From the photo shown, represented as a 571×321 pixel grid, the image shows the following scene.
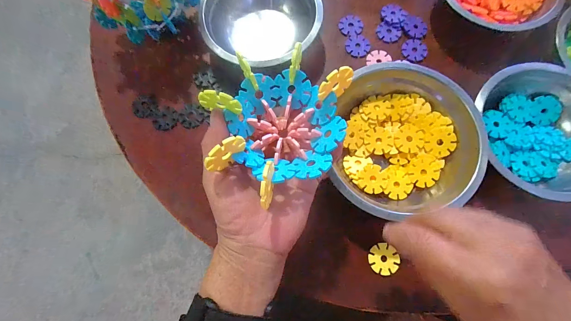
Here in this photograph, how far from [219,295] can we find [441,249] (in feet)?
0.50

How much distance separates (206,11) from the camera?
1.051ft

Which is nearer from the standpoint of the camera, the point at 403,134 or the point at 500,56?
the point at 403,134

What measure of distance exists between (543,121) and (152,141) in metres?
0.46

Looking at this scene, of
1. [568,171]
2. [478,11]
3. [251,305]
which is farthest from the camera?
[478,11]

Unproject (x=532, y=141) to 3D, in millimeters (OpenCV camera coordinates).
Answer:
(278, -21, 298)

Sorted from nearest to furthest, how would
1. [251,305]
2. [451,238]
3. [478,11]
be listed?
1. [451,238]
2. [251,305]
3. [478,11]

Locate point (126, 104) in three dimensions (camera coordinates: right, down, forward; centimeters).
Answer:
(-19.8, -6.9, 33.1)

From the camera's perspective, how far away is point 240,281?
7.59 inches

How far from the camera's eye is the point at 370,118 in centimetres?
30.5

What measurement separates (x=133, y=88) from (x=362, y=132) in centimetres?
28.8

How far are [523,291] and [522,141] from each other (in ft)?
0.74

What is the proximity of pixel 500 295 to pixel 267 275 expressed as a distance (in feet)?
0.46

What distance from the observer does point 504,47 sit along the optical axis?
0.40 metres

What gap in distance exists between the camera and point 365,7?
36.7 centimetres

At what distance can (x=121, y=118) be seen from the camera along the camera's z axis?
32.7 cm

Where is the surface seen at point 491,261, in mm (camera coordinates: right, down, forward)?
(116, 57, 149)

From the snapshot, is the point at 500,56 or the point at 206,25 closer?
the point at 206,25

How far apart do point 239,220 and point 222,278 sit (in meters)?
0.04

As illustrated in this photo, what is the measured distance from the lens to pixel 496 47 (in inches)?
15.82

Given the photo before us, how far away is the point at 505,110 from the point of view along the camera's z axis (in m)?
0.30

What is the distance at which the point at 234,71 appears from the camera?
0.32 meters
